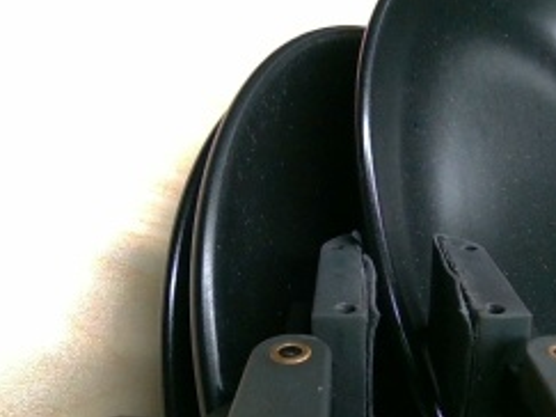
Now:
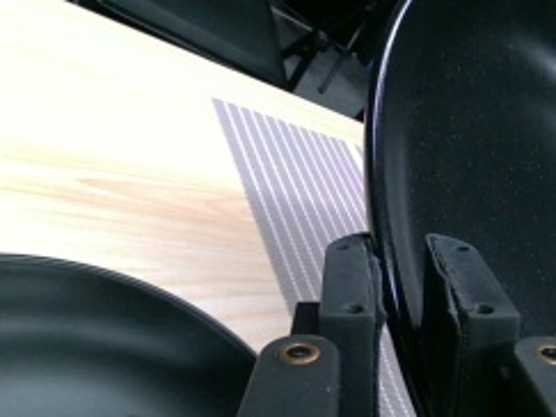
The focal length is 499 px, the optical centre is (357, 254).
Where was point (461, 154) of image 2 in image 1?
moved
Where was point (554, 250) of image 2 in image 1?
moved
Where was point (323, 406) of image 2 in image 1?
on the gripper
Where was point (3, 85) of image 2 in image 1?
out of view
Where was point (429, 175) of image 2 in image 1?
moved
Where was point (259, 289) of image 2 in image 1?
hidden
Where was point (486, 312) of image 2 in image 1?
on the gripper
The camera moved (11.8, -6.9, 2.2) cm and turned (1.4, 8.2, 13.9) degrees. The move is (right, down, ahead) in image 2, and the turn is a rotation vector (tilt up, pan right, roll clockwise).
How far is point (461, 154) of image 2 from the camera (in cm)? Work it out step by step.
Same point in image 1: it moved, so can't triangulate
Depth by eye ≈ 18.6 cm
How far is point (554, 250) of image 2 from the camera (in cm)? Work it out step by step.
Same point in image 1: it moved, so can't triangulate
Depth by eye ≈ 20.1 cm
